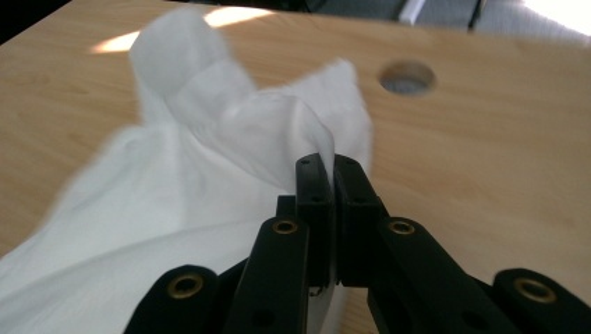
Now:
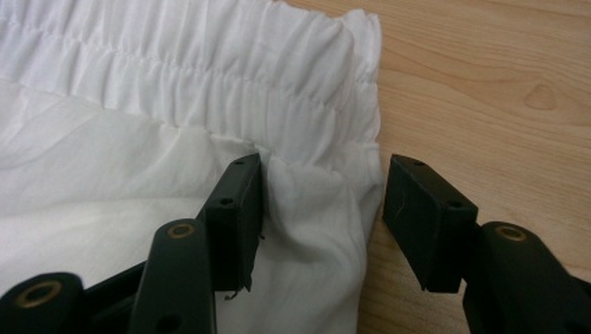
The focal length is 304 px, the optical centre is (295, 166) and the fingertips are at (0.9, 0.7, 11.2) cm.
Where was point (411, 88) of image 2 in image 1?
[386, 189]
